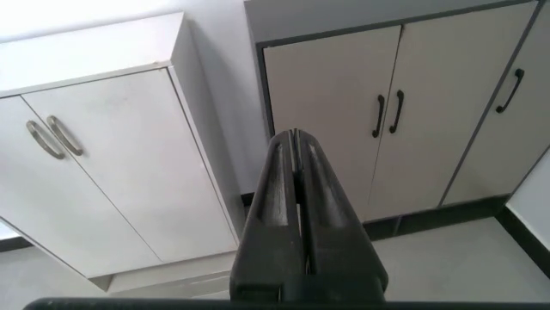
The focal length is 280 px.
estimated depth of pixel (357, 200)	1.019 m
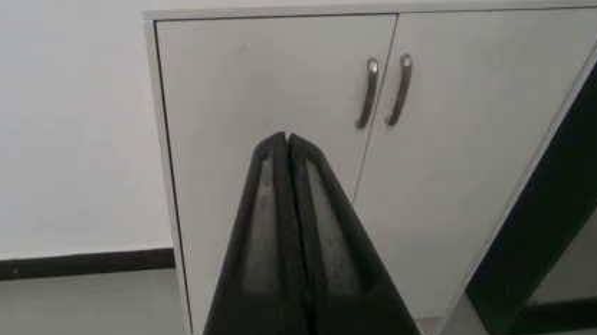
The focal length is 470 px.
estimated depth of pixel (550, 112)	0.650 m
